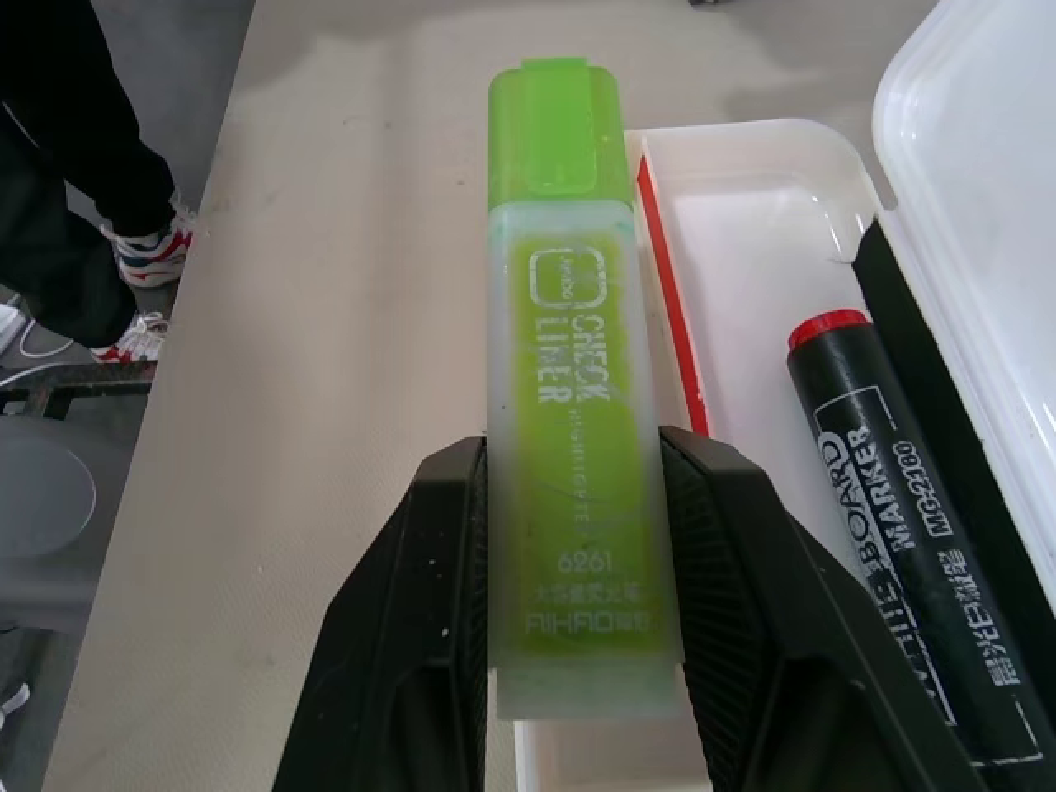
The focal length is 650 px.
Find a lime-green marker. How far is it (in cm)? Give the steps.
Location: (568, 413)
Opposite edges: (488, 395), (651, 381)
Size in the image = sqrt((651 - 488)**2 + (395 - 381)**2) = 164 px
Physical size ~ 2.3 cm
Distance = focal length * physical size / size in the image = 650 * 2.3 / 164 = 9.1 cm
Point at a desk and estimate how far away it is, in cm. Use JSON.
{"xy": [330, 330], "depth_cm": 16.7}
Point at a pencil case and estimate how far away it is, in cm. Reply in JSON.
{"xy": [751, 215], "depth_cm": 16.5}
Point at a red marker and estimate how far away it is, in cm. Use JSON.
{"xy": [901, 480], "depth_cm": 11.8}
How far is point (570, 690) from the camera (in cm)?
8.0
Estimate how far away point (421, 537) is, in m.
0.070
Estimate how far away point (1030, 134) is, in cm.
12.3
